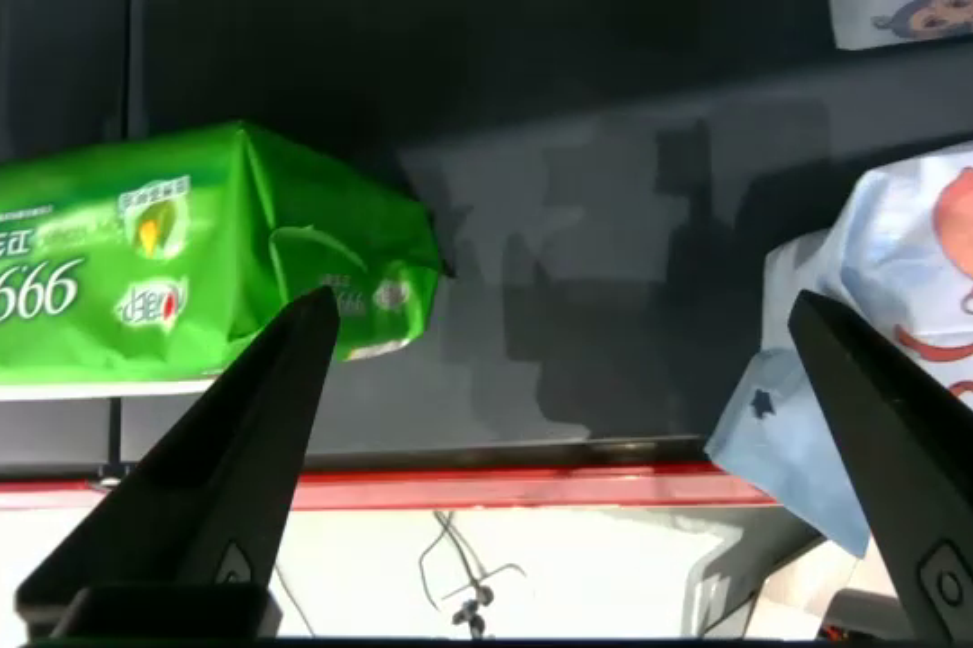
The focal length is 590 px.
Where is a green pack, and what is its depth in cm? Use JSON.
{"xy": [137, 245], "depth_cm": 16.0}
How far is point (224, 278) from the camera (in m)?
0.148
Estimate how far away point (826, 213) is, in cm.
21.2
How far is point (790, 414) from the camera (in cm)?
14.2
